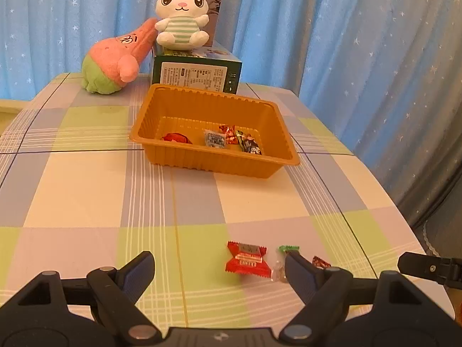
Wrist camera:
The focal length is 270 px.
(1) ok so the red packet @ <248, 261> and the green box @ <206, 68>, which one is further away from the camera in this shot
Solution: The green box.
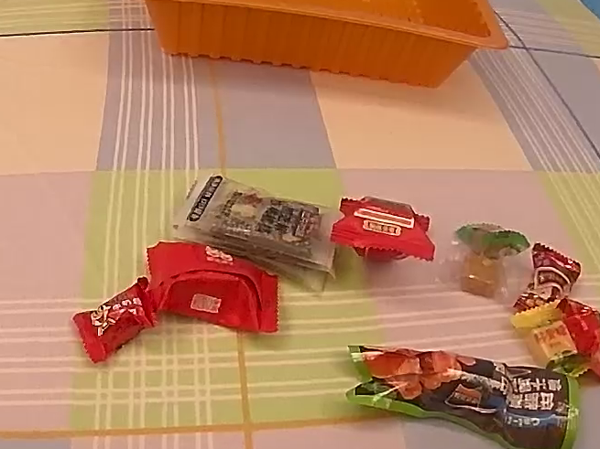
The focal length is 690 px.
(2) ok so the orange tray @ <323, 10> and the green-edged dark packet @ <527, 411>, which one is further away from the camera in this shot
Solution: The orange tray.
